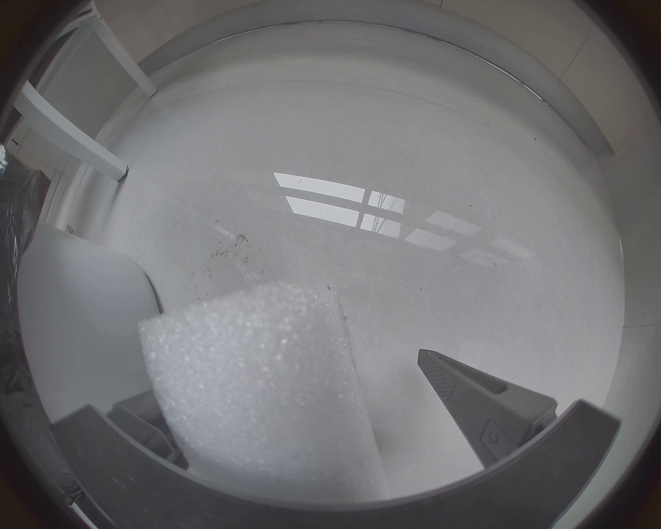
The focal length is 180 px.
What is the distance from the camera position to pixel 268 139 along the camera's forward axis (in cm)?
14.8

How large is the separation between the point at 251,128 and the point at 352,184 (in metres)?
0.132

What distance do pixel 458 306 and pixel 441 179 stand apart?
0.350ft

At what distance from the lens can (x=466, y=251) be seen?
0.121m

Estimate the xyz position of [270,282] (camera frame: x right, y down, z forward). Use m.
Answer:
(-0.043, 0.012, 0.125)

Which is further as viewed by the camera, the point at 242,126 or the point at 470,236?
the point at 242,126

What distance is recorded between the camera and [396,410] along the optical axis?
4.09 inches

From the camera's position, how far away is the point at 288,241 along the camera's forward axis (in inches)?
5.08

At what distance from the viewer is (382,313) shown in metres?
0.117

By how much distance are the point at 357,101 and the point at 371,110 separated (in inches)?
0.93

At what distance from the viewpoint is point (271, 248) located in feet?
0.423

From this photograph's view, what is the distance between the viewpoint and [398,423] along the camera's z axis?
0.334 ft

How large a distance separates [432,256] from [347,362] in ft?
0.320

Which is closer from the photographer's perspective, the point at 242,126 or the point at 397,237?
the point at 397,237

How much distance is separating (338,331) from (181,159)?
0.835ft

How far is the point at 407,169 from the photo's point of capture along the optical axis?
134 mm

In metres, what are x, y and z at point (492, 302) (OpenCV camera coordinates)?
(0.132, 0.030, 0.113)

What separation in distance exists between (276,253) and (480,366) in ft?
0.608

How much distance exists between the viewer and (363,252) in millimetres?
125

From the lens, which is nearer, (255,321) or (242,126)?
(255,321)

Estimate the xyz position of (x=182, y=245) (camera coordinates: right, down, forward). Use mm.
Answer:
(-137, -19, 134)
